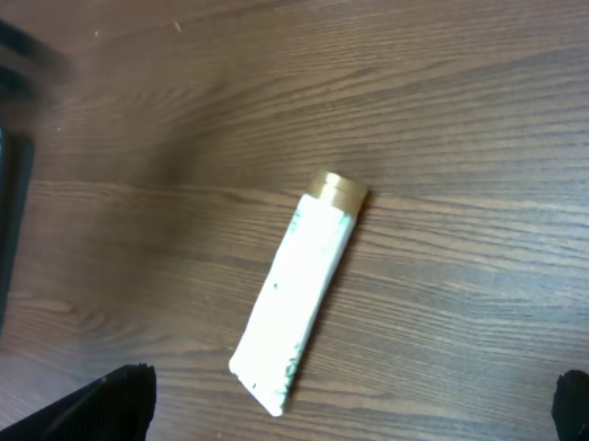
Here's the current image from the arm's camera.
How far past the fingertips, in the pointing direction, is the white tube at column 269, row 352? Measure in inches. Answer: 8.9
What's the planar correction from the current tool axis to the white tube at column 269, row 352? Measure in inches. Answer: 3.0 left / 7.0 down
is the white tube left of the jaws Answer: Yes
